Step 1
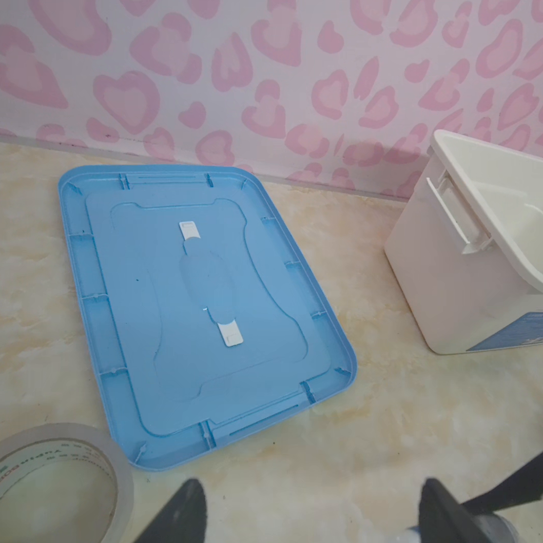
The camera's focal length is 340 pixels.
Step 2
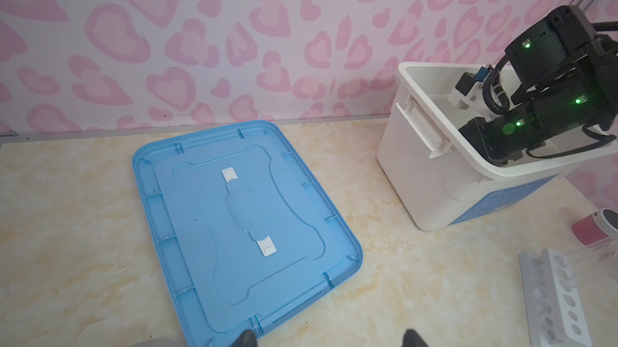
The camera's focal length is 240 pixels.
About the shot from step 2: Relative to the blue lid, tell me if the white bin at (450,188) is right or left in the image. Right
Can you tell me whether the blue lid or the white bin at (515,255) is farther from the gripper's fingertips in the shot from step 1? The white bin
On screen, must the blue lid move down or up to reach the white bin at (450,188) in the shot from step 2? Up
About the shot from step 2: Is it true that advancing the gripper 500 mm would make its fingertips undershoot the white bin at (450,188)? No
